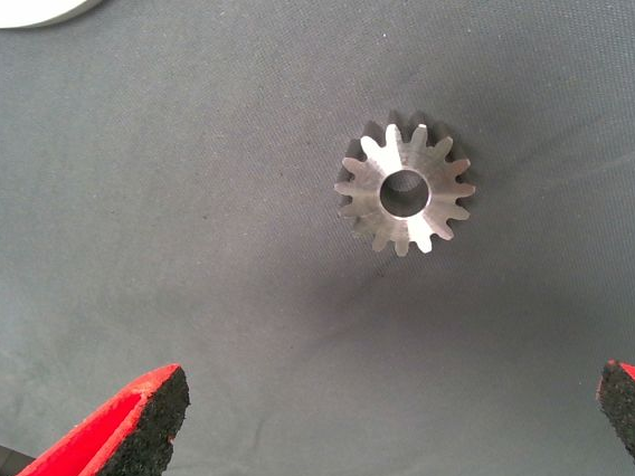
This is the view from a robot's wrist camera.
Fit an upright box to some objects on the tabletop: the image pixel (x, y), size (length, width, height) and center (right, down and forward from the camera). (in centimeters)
- silver metal gear: [403, 193]; [3.8, 3.7, 2.5]; [2.8, -1.9, 14.0] cm

